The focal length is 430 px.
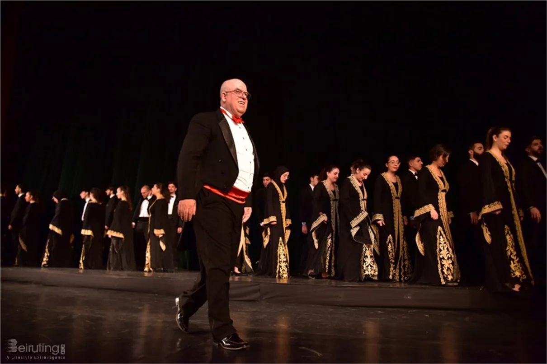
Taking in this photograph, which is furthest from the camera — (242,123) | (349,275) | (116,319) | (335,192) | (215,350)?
(335,192)

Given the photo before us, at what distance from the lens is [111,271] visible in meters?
6.52

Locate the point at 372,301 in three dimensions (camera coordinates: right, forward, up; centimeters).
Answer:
(91, 392, -110)

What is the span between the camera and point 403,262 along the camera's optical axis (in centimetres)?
532

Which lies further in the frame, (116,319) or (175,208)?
(175,208)

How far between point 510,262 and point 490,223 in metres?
0.37

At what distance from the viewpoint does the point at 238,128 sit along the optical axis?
250 cm

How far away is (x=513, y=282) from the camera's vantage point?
3.70 meters

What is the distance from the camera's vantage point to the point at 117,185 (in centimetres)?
981

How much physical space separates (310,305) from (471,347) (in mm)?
1903

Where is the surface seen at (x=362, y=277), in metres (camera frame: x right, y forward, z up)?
(1.02, 4.87, -1.09)

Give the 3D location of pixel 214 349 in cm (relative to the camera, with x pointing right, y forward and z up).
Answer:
(-29, 211, -83)

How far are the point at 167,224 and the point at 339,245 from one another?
328 cm

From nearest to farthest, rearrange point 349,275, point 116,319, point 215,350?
point 215,350, point 116,319, point 349,275

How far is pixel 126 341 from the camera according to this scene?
2.28 meters

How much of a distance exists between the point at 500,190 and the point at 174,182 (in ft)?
18.4

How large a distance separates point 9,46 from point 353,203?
429 centimetres

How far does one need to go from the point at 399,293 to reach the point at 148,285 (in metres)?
2.82

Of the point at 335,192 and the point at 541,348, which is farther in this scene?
the point at 335,192

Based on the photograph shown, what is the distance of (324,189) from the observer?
5938 millimetres

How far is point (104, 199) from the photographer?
833 centimetres

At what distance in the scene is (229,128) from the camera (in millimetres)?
2426

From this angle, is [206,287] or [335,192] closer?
[206,287]
